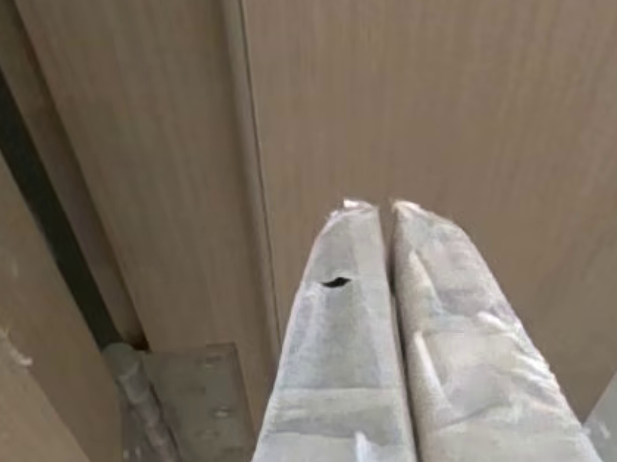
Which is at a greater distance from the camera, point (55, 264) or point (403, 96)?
Point (55, 264) is farther.
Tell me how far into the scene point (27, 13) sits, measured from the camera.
It's 28.2cm away.
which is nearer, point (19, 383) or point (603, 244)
Looks like point (19, 383).
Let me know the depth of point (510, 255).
About 39.4cm from the camera.
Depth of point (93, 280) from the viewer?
The camera is 39.6cm from point (93, 280).
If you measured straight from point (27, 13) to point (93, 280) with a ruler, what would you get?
Approximately 14.1cm.
